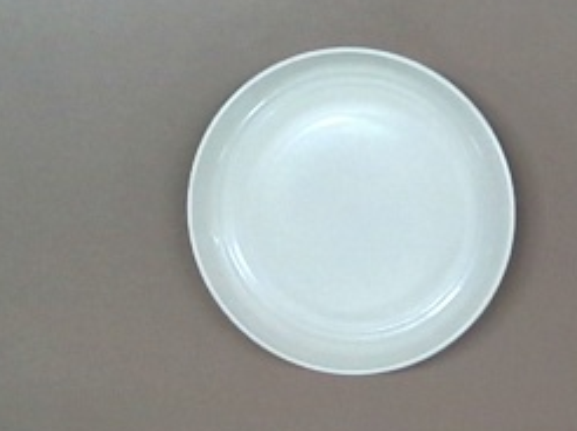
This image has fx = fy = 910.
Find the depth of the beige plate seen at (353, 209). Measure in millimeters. about 569 millimeters
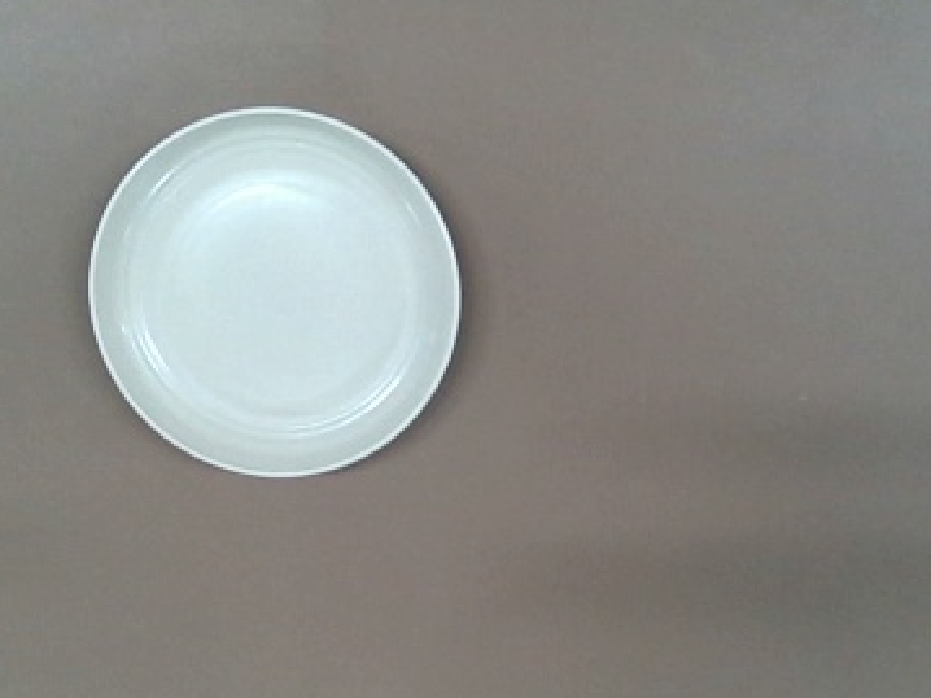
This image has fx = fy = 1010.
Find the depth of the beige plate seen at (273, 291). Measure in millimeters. about 558 millimeters
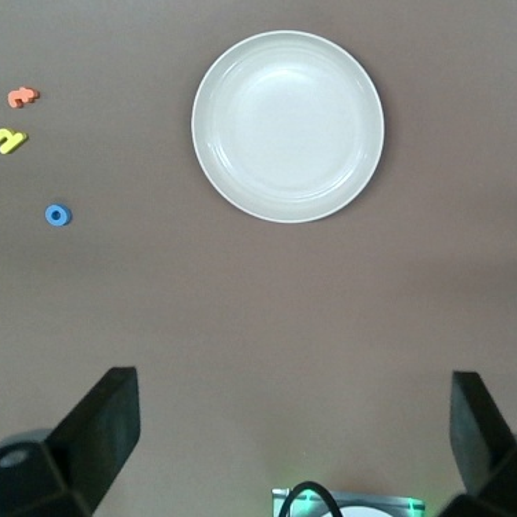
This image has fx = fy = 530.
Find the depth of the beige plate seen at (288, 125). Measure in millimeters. about 568 millimeters
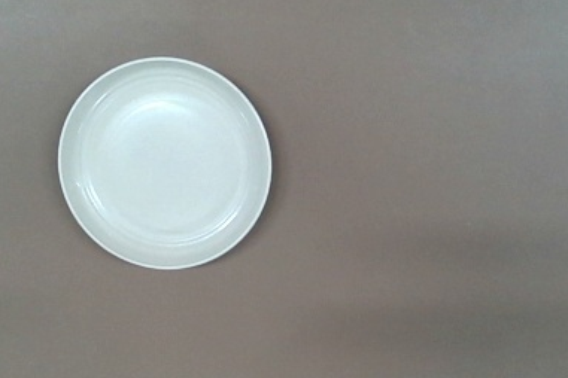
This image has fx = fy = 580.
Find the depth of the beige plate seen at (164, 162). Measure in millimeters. about 558 millimeters
